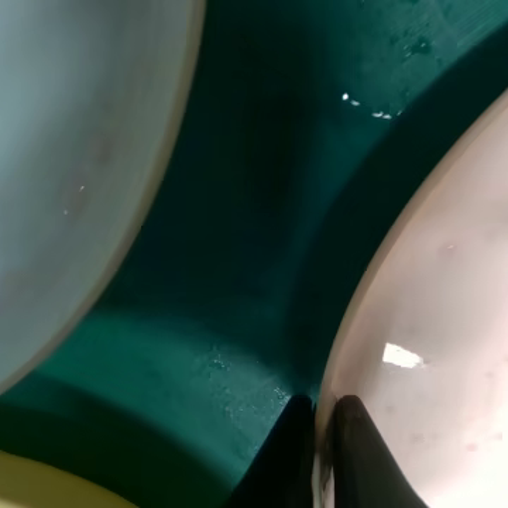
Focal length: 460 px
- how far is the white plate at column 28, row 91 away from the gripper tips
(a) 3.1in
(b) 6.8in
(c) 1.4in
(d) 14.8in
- a
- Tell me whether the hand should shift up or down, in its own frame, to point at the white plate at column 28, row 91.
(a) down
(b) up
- b
